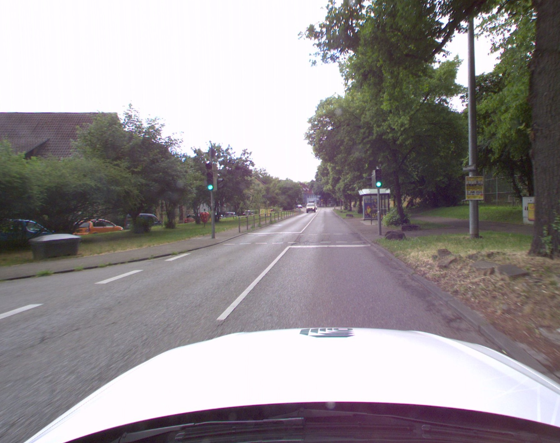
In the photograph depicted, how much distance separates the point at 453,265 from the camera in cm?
602

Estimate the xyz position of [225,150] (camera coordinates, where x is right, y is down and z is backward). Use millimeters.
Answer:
(-4891, -6570, -30915)

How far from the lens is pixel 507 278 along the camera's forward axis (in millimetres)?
4506

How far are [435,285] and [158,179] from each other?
1626 cm

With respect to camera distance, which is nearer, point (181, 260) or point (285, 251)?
point (181, 260)

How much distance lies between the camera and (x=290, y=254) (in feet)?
34.8

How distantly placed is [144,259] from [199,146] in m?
22.2

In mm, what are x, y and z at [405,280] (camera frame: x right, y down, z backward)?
(2583, 1179, -6406)

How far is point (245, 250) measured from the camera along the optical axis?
1235cm

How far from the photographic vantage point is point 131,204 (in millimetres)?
16182

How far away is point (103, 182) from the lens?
15405 millimetres

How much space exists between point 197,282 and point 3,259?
24.7 ft

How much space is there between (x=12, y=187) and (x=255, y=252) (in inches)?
302

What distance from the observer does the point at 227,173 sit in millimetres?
30070

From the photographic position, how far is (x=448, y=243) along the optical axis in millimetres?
10203

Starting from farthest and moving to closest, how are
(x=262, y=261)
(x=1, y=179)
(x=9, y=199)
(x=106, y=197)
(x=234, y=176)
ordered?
(x=234, y=176)
(x=106, y=197)
(x=9, y=199)
(x=1, y=179)
(x=262, y=261)

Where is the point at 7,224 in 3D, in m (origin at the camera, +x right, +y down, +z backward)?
(-10.13, 0.06, -13.79)

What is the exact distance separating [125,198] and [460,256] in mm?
14840

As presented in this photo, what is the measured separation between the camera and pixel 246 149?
31390 millimetres

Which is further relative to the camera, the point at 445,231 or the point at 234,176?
the point at 234,176

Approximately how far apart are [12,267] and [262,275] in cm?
729

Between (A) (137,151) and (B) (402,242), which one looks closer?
(B) (402,242)

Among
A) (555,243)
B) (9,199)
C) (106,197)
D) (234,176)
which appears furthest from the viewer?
(234,176)
